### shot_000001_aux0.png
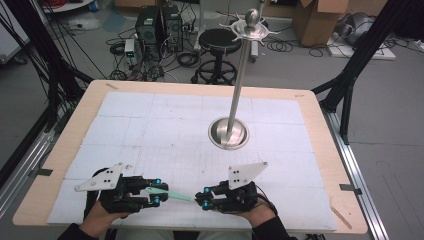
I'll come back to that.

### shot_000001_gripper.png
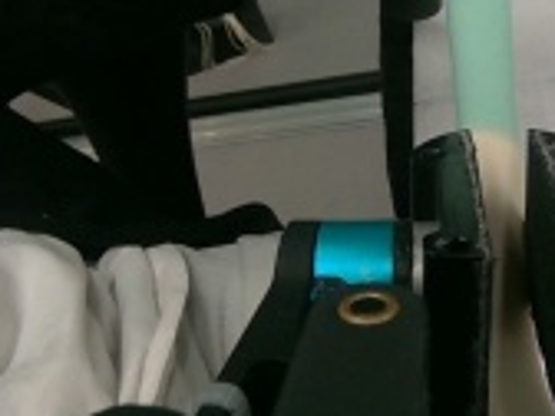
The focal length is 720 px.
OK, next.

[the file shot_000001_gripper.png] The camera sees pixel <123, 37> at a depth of 16.0 inches.
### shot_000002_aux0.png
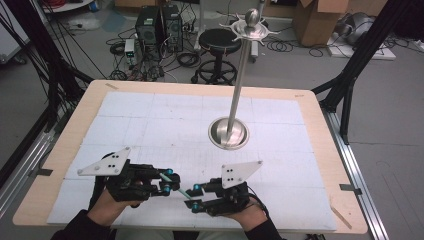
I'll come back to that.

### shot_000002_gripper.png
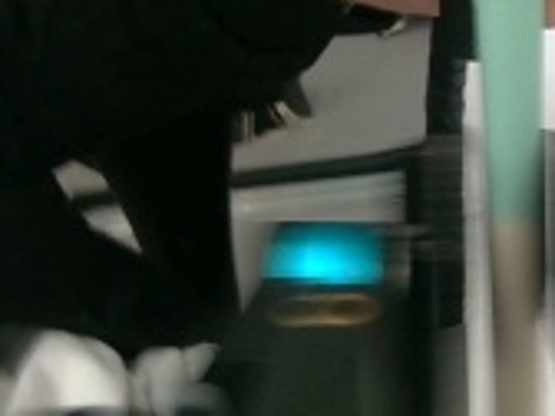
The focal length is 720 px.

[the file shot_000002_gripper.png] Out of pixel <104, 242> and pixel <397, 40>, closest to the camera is pixel <104, 242>.
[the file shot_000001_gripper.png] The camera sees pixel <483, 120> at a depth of 3.9 inches.
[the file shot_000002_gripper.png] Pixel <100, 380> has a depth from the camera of 12.8 inches.
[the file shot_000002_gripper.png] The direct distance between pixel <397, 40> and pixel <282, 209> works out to 31.2 inches.
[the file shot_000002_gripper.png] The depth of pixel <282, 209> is 57.4 inches.
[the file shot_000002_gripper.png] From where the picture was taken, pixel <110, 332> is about 14.6 inches away.
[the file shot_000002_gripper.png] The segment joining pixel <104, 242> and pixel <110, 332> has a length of 2.3 inches.
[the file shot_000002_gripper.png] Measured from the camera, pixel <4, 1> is 13.8 inches away.
